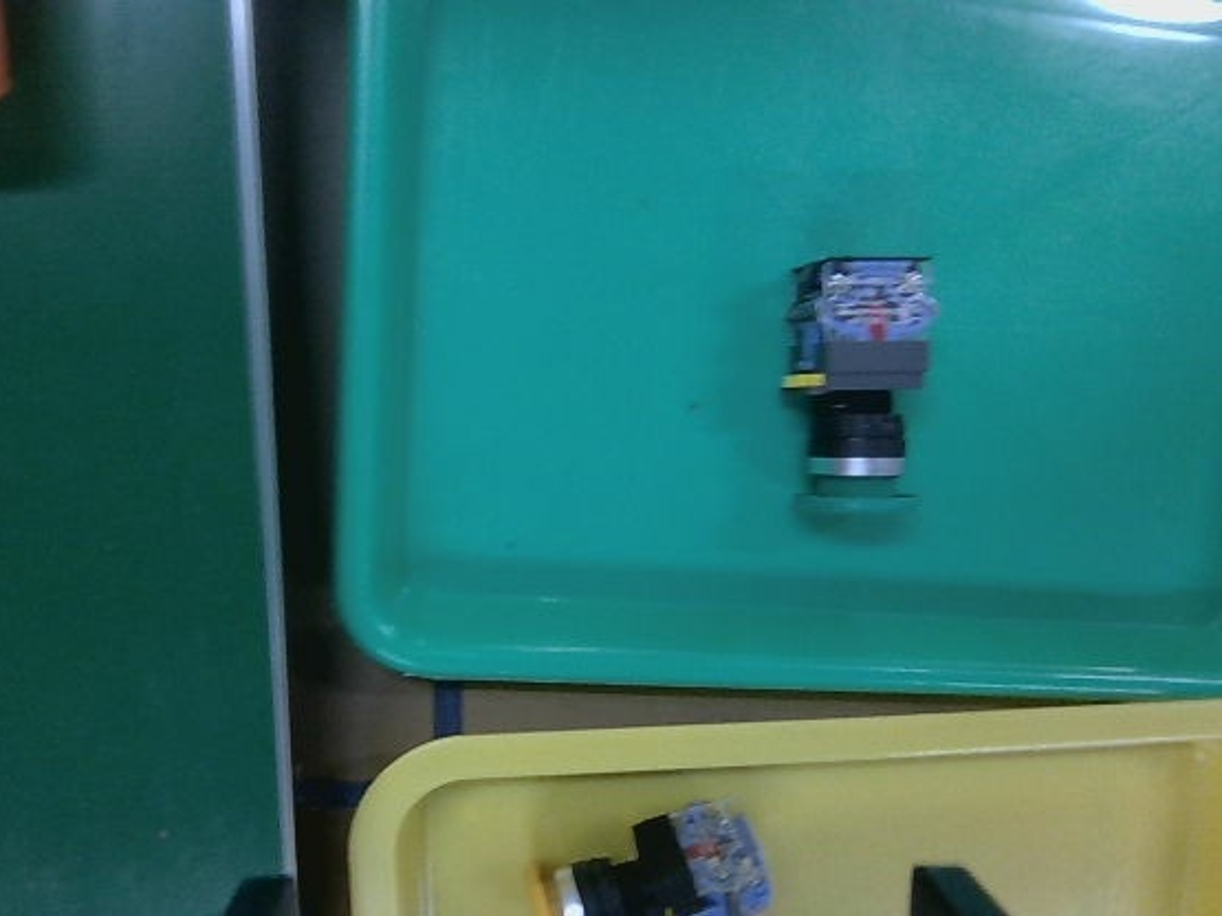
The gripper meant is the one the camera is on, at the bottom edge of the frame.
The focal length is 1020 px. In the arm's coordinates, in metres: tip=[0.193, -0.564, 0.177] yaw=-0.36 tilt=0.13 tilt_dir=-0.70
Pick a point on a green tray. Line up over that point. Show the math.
Green tray: pixel (593, 188)
Spot straight below the gripper: (500, 652)
Offset right in the image ≈ 0.034 m
Offset up in the image ≈ 0.141 m
Image right, in the arm's axes = (cos(yaw), sin(yaw)) = (cos(-0.36), sin(-0.36)) = (0.936, -0.352)
Image up, in the arm's axes = (-sin(yaw), cos(yaw)) = (0.352, 0.936)
Move = offset right × image right + offset up × image up = 0.034 × (0.936, -0.352) + 0.141 × (0.352, 0.936) = (0.081, 0.120) m
New position = tip + move = (0.193, -0.564) + (0.081, 0.120) = (0.274, -0.444) m
Distance to move = √(0.081² + 0.120²) = 0.145 m
Lined up already (within 0.02 m)? 0.145 ≥ 0.02, so no
